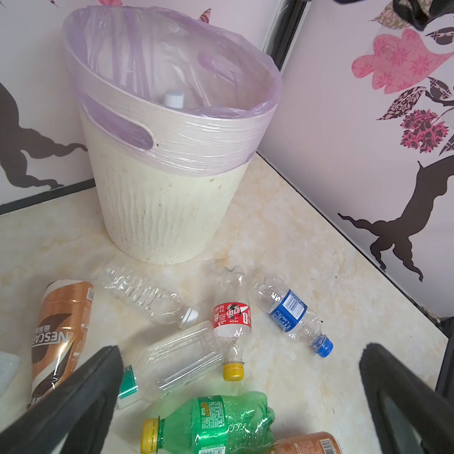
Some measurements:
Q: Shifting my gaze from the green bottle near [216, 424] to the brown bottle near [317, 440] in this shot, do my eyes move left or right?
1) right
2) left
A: 1
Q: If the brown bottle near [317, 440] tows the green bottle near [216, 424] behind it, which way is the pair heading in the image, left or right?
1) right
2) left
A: 1
